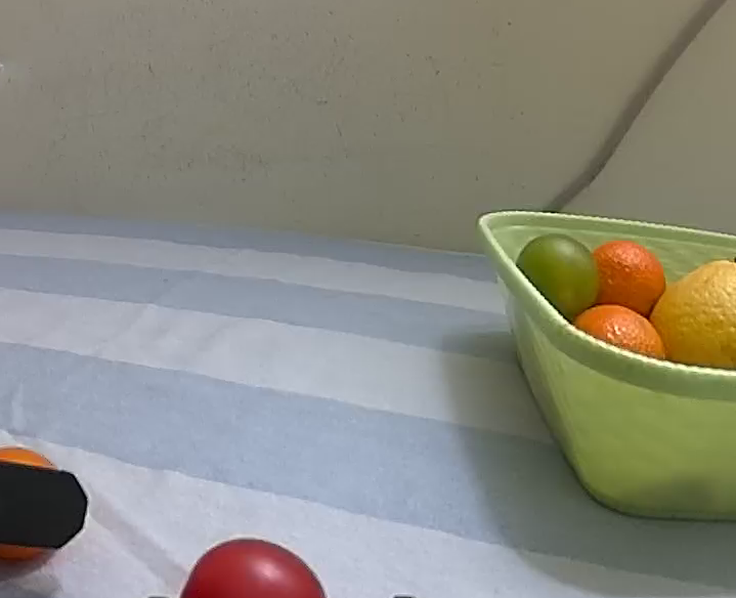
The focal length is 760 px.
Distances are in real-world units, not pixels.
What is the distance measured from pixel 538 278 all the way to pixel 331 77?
28.3 cm

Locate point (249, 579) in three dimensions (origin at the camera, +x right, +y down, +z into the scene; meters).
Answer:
(-0.021, 0.049, 0.127)

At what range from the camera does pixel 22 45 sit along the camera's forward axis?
51.5cm

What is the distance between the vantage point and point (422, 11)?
45.5 centimetres

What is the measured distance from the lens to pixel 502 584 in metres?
0.177

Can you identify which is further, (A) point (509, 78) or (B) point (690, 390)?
(A) point (509, 78)

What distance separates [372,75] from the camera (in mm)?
475

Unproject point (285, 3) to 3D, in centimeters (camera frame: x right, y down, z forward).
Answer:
(-4.9, -19.4, 47.1)

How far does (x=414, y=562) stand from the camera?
0.600 ft

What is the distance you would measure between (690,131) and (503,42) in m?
0.126

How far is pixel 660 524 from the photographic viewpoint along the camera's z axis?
0.202 meters

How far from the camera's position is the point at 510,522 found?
20.1cm

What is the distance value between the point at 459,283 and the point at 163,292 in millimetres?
155

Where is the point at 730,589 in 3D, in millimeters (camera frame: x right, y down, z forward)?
(98, 71, 175)

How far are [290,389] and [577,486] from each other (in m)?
0.107

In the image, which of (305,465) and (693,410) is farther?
(305,465)

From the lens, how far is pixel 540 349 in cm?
21.9

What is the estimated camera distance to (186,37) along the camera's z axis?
19.34 inches

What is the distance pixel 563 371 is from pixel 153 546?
11.8cm

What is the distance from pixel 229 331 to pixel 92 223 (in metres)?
0.250

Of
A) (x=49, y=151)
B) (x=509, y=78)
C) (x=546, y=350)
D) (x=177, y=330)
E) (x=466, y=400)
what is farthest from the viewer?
(x=49, y=151)

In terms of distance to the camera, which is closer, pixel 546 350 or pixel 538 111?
pixel 546 350

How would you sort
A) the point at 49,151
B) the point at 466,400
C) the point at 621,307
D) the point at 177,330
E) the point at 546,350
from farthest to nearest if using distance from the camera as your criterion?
the point at 49,151 > the point at 177,330 > the point at 466,400 > the point at 621,307 > the point at 546,350
